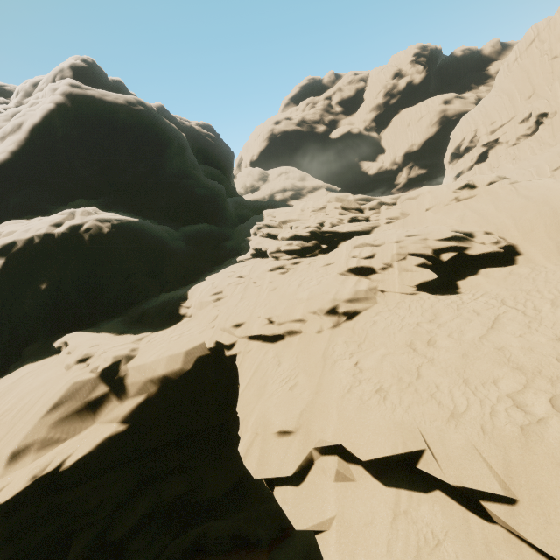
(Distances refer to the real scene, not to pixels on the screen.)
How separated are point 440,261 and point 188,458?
12.4 m

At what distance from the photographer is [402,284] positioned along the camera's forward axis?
10.4 m

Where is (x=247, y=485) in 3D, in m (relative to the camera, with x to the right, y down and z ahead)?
(-1.32, 8.23, 11.23)

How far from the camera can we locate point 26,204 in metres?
21.5

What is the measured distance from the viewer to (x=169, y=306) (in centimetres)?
1578

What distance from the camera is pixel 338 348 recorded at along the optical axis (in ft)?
25.9

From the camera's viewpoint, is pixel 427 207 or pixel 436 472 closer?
pixel 436 472

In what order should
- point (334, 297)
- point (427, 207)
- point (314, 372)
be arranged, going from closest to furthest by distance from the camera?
point (314, 372), point (334, 297), point (427, 207)

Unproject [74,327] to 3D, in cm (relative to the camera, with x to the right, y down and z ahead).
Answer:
(-1129, 262, 1541)

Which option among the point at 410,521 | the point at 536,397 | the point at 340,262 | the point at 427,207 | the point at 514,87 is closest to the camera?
the point at 410,521

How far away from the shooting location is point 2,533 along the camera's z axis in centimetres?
852

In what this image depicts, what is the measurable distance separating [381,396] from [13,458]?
11026mm

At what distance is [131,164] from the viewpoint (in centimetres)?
2878

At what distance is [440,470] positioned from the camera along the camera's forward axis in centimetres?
387

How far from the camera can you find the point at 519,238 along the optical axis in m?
10.4

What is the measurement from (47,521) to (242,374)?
7.98 meters

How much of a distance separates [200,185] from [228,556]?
104 ft

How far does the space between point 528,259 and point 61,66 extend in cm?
5171

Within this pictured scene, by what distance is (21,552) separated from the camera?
8594 mm

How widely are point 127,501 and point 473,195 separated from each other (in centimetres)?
1986

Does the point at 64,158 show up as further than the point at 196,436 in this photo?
Yes

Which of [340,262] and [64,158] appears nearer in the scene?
[340,262]

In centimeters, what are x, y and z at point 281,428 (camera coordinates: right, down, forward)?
(3, 312, 589)
